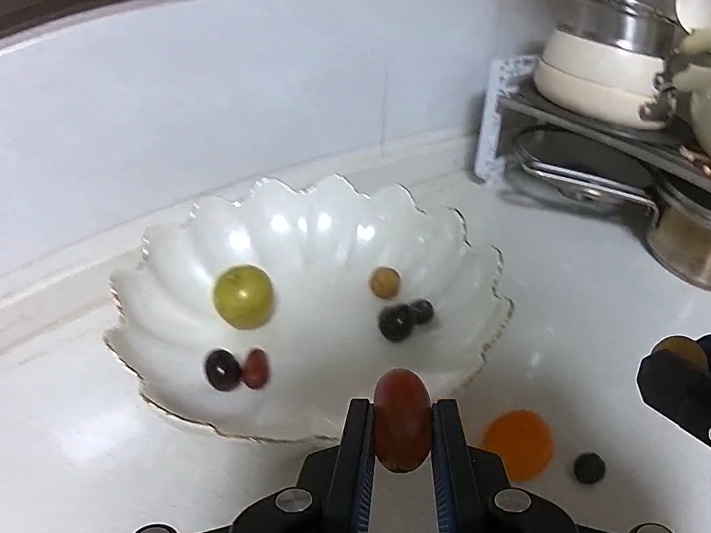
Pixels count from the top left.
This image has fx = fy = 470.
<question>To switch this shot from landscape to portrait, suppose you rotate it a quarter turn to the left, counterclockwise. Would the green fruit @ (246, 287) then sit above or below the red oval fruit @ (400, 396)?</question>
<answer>Below</answer>
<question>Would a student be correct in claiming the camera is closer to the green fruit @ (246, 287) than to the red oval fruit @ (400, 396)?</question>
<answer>No</answer>
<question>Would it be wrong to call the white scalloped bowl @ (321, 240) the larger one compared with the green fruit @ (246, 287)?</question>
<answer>No</answer>
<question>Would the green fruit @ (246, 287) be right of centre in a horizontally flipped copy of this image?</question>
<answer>Yes</answer>
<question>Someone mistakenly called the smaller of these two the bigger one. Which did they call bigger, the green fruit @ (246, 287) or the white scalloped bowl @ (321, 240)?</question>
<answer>The green fruit</answer>
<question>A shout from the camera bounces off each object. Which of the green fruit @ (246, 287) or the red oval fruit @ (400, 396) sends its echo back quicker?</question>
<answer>The red oval fruit</answer>
